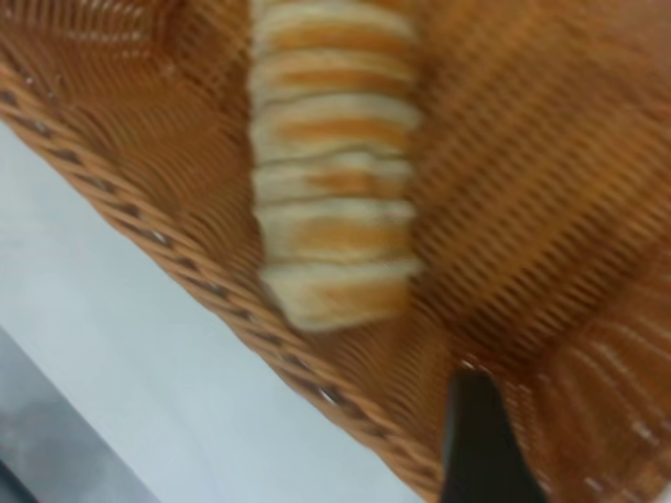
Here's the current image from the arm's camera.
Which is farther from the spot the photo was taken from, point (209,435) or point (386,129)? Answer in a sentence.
Out of point (209,435) and point (386,129), the one further from the camera is point (209,435).
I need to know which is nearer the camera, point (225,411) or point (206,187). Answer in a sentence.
Between point (225,411) and point (206,187), the one that comes first in depth is point (206,187).
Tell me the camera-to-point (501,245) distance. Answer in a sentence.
Point (501,245) appears at a camera distance of 0.281m.
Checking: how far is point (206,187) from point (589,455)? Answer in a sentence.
The straight-line distance between point (206,187) and point (589,455) is 0.168m.
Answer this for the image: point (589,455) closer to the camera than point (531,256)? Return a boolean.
True
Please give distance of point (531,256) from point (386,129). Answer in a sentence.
The segment joining point (531,256) and point (386,129) has a length of 0.098m.
